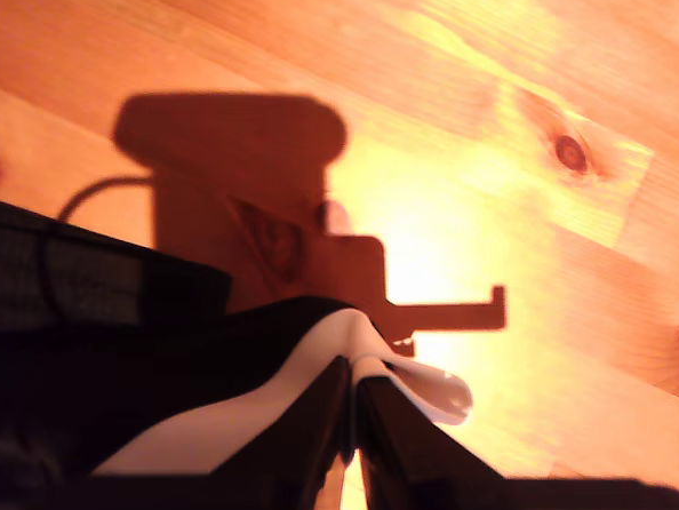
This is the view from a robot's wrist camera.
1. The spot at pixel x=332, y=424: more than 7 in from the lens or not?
Nope.
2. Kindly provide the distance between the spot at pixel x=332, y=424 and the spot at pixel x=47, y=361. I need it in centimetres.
16.8 cm
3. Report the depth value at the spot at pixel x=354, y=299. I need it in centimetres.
About 22.7 cm from the camera.
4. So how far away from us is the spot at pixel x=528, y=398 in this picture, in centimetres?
23.1 cm or so.
